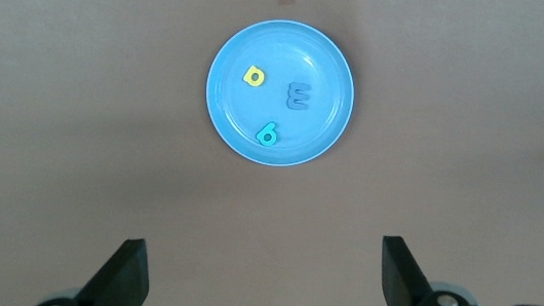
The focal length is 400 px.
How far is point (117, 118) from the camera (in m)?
0.563
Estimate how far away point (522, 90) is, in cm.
55.7
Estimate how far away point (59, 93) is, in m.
0.559
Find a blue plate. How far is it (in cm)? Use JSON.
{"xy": [280, 89], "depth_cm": 55.3}
